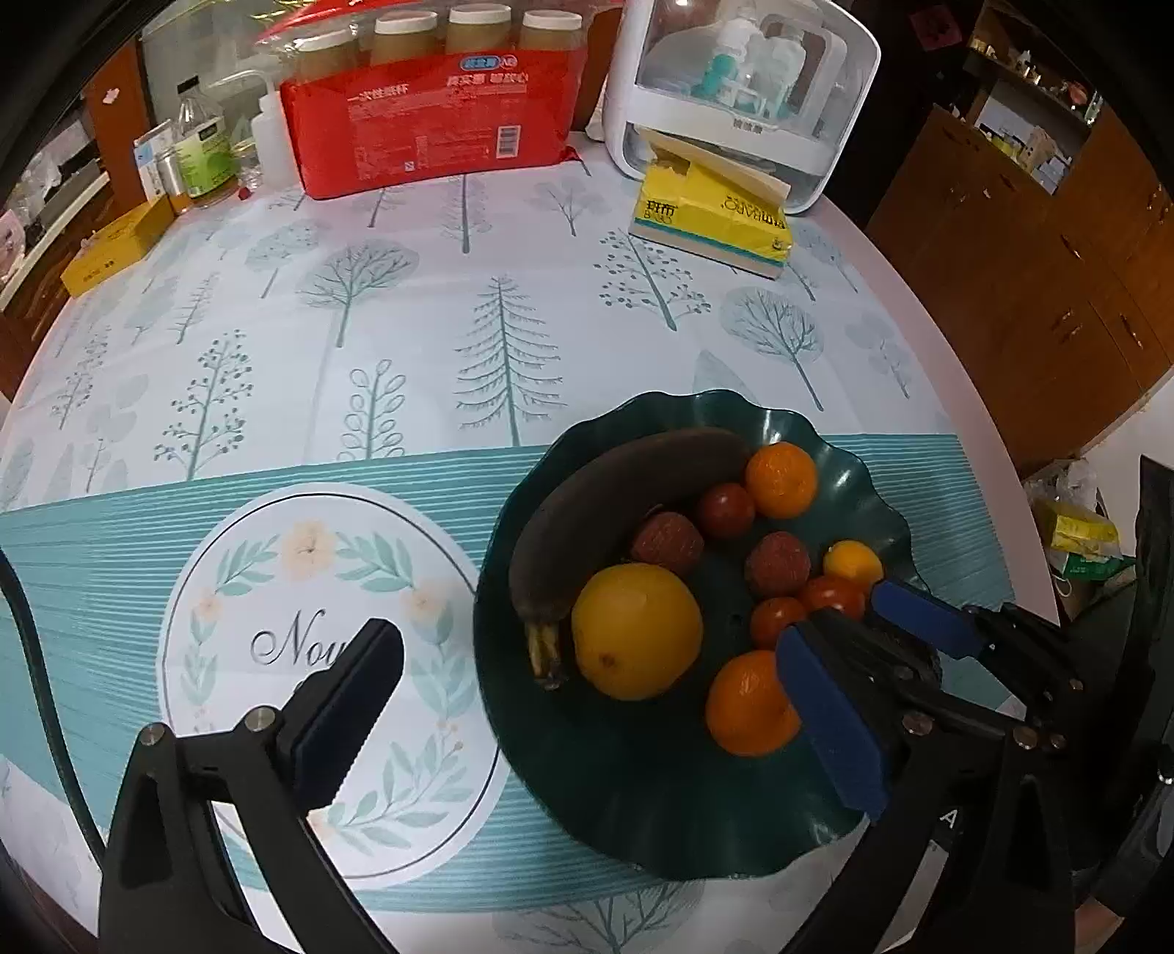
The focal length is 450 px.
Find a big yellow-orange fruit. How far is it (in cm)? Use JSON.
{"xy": [633, 617], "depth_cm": 15.3}
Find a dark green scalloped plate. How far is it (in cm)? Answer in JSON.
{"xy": [637, 780], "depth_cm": 16.1}
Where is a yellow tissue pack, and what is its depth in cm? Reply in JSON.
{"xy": [703, 203], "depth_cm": 29.6}
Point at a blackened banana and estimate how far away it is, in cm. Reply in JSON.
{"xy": [580, 525], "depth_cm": 18.0}
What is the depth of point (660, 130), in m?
0.32
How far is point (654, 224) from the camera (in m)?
0.32
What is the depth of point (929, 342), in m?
0.36
